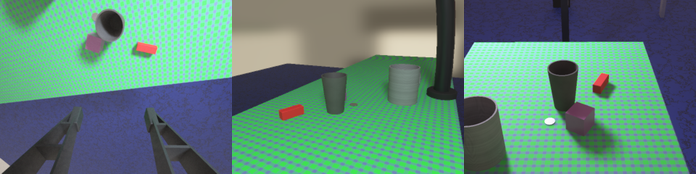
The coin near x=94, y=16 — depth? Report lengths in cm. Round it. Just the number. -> 36
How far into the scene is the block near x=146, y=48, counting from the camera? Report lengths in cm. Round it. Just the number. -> 36
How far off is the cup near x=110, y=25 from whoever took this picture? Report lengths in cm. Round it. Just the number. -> 36
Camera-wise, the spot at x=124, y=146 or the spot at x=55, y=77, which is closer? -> spot at x=55, y=77
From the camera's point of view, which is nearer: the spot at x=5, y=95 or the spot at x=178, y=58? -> spot at x=178, y=58
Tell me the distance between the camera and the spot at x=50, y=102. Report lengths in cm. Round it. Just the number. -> 200
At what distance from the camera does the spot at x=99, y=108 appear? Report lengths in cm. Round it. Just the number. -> 187
